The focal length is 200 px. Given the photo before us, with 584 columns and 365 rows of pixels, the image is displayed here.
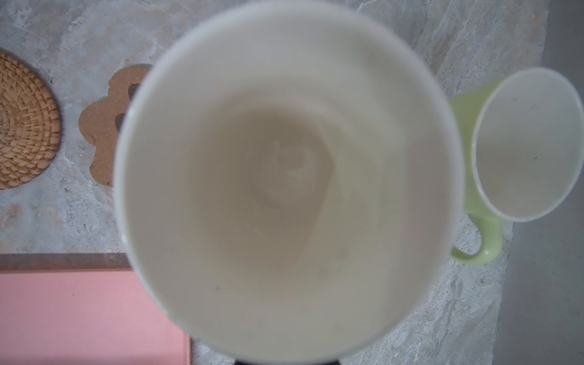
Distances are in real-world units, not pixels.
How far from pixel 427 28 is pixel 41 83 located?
37.8cm

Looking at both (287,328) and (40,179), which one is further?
(40,179)

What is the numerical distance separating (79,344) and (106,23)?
11.19 inches

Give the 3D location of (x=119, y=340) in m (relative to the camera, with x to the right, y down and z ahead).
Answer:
(-0.165, 0.137, 0.206)

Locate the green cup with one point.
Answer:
(474, 152)

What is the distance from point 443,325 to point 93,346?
1.315ft

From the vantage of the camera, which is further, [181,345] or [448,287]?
[448,287]

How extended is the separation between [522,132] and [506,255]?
0.694ft

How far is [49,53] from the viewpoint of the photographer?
180 mm

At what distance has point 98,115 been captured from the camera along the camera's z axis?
0.600 feet

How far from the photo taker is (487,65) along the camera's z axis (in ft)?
0.778

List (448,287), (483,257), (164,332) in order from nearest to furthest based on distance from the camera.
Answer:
(483,257), (164,332), (448,287)

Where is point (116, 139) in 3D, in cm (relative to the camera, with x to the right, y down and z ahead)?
(-15.3, -4.7, 18.7)

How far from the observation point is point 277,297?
88 mm

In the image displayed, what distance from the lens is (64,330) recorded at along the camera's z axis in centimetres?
19.7

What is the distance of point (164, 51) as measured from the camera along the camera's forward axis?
7.50 inches

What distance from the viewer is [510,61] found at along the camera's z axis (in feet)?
0.790

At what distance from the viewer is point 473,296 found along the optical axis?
26.7cm
